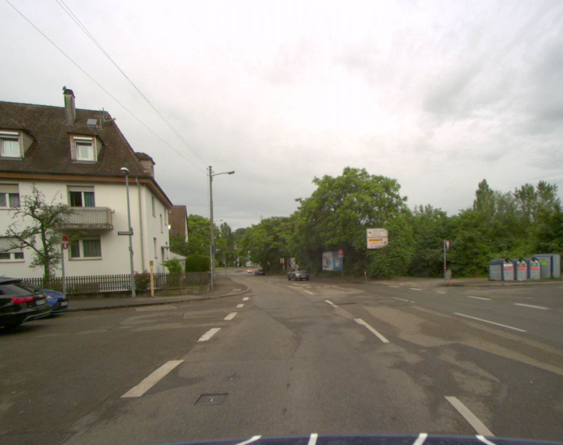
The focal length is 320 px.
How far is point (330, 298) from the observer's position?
15.4 metres

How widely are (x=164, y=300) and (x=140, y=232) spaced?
6.41 metres

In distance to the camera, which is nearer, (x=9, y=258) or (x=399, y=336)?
(x=399, y=336)

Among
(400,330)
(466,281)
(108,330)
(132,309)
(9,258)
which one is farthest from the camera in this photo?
(466,281)

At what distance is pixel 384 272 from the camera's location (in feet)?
89.7

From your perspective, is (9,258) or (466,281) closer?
(9,258)

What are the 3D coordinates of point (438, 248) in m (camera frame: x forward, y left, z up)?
(34.83, -17.91, -2.88)

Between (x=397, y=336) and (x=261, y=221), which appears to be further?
(x=261, y=221)

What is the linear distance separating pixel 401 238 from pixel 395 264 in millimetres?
2499

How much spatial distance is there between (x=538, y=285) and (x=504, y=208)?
1902 cm

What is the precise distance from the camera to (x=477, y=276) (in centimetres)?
2873

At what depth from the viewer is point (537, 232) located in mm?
27691

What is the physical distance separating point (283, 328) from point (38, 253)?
14272 mm

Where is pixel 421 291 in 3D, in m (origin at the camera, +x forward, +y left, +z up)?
(17.88, -8.31, -4.04)

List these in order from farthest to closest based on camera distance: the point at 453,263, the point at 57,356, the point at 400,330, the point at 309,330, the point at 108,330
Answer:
the point at 453,263
the point at 108,330
the point at 309,330
the point at 400,330
the point at 57,356

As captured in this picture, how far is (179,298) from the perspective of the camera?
53.6 ft

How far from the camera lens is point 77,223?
19.0 meters

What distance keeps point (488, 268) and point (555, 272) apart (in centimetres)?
695

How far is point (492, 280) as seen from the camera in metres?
22.6

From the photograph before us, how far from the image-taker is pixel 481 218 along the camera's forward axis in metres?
31.6

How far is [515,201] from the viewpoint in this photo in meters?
34.3

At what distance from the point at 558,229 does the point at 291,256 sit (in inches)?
1756

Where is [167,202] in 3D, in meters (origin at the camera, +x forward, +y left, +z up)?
(27.88, 8.97, 1.39)
